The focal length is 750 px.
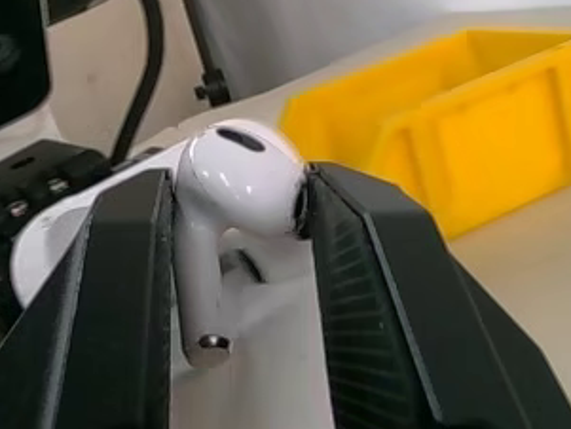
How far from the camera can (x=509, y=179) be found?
0.41 meters

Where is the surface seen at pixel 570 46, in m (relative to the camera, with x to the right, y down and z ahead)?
(0.147, -0.088, 0.402)

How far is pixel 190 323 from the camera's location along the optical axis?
0.10 meters

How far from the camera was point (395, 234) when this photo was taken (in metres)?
0.08

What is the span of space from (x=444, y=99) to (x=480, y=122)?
0.092ft

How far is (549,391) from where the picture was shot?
0.07 metres

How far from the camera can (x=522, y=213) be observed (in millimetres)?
434

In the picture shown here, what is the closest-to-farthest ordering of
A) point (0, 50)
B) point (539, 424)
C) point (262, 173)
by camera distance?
point (539, 424) < point (262, 173) < point (0, 50)

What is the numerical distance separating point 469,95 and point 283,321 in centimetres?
29.5

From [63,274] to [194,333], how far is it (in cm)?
2.9

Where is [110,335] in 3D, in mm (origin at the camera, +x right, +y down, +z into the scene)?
(-15, 10, 64)

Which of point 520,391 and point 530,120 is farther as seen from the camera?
point 530,120

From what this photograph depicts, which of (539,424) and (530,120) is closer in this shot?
(539,424)

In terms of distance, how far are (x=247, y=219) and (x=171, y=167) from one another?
0.039 feet

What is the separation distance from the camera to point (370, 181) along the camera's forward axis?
0.09 meters

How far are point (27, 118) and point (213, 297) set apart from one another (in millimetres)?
101

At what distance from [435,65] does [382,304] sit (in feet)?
1.52

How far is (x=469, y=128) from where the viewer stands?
391 mm

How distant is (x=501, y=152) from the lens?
0.41 m

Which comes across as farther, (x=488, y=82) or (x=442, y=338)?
(x=488, y=82)

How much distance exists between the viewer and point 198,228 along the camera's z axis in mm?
95

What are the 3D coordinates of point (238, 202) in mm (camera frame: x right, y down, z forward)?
(-6, -2, 94)

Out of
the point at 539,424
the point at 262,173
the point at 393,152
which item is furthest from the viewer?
the point at 393,152
